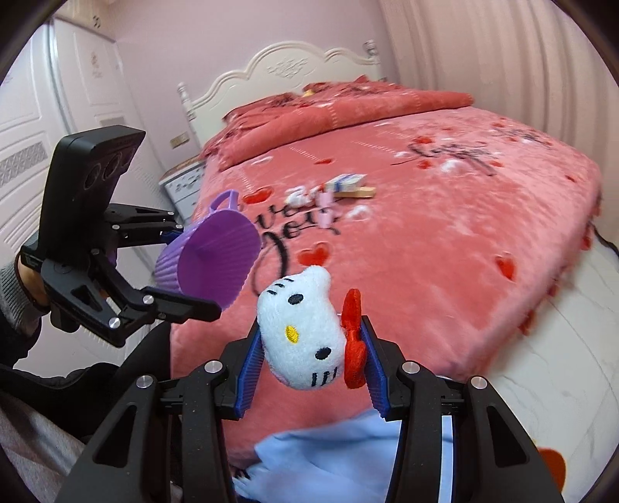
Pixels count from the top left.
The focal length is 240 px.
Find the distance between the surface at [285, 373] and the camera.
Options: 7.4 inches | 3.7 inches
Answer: 3.7 inches
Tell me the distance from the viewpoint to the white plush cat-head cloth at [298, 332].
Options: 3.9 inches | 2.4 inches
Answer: 3.9 inches
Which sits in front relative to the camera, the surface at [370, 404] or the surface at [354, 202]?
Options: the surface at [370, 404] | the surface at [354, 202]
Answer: the surface at [370, 404]
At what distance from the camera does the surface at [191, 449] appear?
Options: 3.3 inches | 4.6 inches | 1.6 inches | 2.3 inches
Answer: 1.6 inches
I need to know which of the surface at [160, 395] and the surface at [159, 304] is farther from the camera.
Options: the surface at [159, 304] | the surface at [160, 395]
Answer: the surface at [159, 304]
